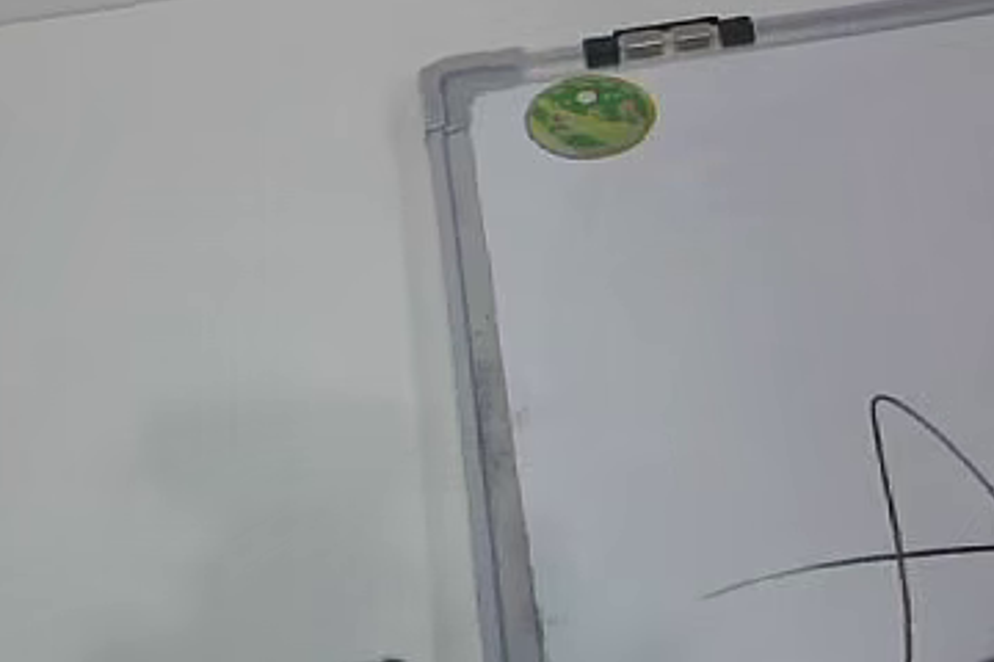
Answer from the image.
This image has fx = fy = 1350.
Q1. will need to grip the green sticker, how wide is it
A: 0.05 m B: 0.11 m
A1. A

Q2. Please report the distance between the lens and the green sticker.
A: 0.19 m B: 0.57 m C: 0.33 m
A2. B

